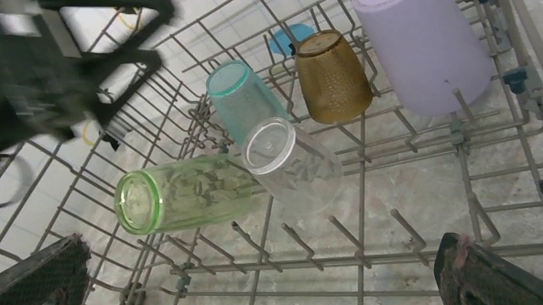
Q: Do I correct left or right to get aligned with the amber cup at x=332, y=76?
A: right
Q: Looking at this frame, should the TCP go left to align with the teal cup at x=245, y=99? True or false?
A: true
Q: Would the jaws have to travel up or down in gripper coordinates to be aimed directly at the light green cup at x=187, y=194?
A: down
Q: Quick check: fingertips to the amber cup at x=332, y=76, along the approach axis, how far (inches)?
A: 10.6in
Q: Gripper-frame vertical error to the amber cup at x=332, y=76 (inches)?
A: down by 1.6in
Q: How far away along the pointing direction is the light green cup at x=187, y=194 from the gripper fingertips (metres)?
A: 0.219m
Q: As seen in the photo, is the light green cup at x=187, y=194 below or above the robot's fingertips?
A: above
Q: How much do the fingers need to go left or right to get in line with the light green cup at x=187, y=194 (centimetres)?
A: left by 7.1cm
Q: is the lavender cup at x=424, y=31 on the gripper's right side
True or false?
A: true
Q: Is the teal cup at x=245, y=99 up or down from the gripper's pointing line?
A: down
